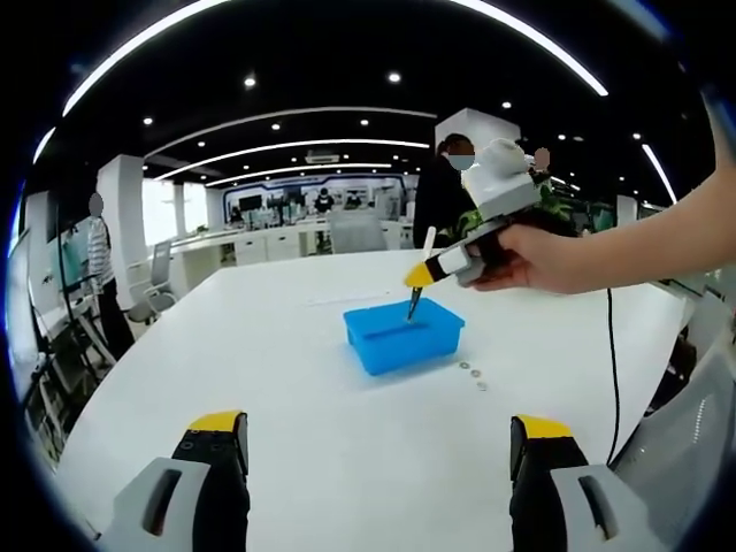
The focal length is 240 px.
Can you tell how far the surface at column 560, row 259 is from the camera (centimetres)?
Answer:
roughly 16.4 cm
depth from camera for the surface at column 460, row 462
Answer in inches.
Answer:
roughly 7.6 in
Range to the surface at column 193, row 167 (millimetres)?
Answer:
roughly 3609 mm
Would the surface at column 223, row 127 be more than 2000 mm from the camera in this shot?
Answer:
yes
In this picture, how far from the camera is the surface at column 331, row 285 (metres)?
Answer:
roughly 0.701 m
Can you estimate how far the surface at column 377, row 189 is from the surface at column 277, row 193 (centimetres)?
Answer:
roughly 229.9 cm
